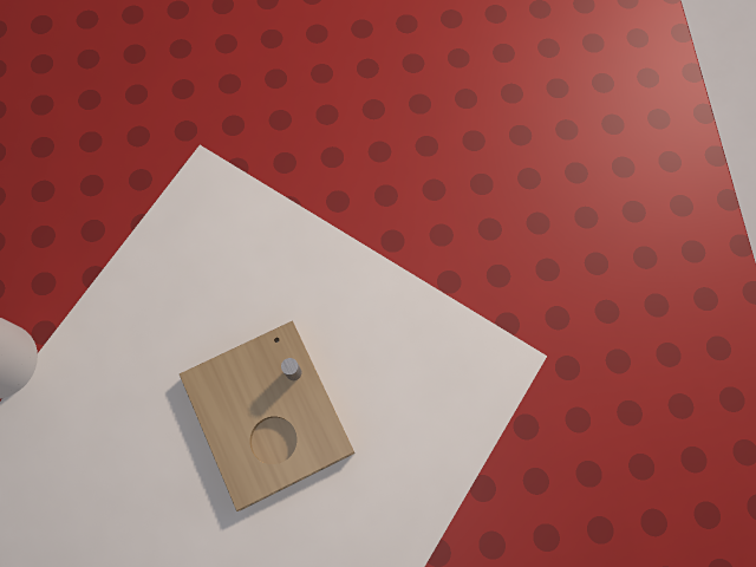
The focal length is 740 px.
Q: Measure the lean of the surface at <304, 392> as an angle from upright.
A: roughly 90 degrees
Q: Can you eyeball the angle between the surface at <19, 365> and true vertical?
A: roughly 0 degrees
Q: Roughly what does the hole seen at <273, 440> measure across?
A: roughly 1.4 inches
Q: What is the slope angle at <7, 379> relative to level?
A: roughly 90 degrees
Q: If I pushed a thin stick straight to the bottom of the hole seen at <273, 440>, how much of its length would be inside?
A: roughly 0.4 inches
